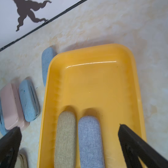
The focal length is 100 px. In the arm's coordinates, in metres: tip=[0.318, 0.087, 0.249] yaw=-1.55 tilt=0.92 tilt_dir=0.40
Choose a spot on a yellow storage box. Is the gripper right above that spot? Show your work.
Yellow storage box: at (87, 50)
Where the gripper would land: (107, 122)
Offset right in the image ≈ -0.028 m
Offset up in the image ≈ 0.192 m
Image right, in the arm's axes = (cos(yaw), sin(yaw)) = (cos(-1.55), sin(-1.55)) = (0.021, -1.000)
Image up, in the arm's axes = (-sin(yaw), cos(yaw)) = (1.000, 0.021)
Move = offset right × image right + offset up × image up = -0.028 × (0.021, -1.000) + 0.192 × (1.000, 0.021) = (0.191, 0.032) m
New position = tip + move = (0.318, 0.087) + (0.191, 0.032) = (0.509, 0.119) m
Distance to move = √(0.191² + 0.032²) = 0.194 m
Lined up (within 0.02 m)? 0.194 ≥ 0.02, so no
